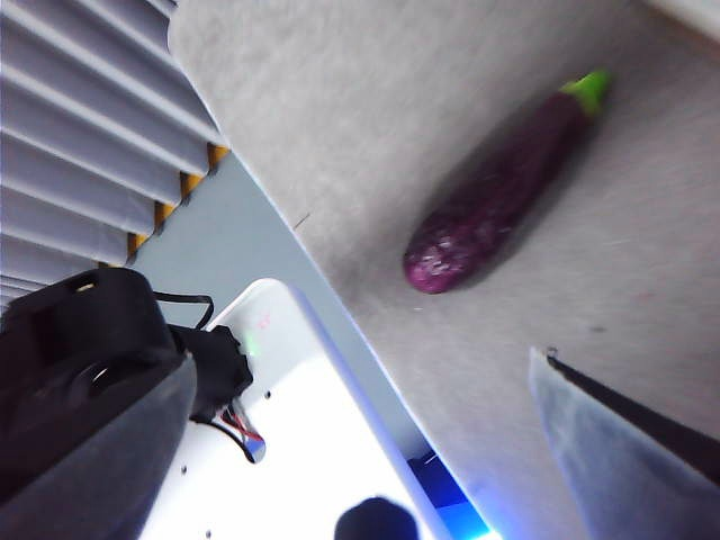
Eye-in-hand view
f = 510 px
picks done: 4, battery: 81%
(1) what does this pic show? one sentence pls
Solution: A wrist or gripper camera view of a purple eggplant lying on a grey surface, with white and black equipment off to the left.
(2) How much distance separates the camera from the eggplant at pixel (495, 186)?
Solution: 29.1 cm
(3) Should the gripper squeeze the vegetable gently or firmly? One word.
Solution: Gently
(4) Work out how far the grey table at pixel (371, 102) is from the eggplant at pixel (495, 186).
Solution: 14.2 cm
(5) Compute the depth of the grey table at pixel (371, 102) in camera coordinates.
Solution: 38.5 cm
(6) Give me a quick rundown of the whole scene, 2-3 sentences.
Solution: A dark purple eggplant with a green stem end lies on a grey surface, with gripper fingers visible at the lower edges of the frame. On the left there's a white panel with black hardware and wires, plus a ridged grey surface in the upper corner. A blue glow shows near the bottom.
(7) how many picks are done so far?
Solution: 4 picks
(8) If I'm looking through this camera, how far away is the spot at (412, 313)?
Solution: 32.9 cm
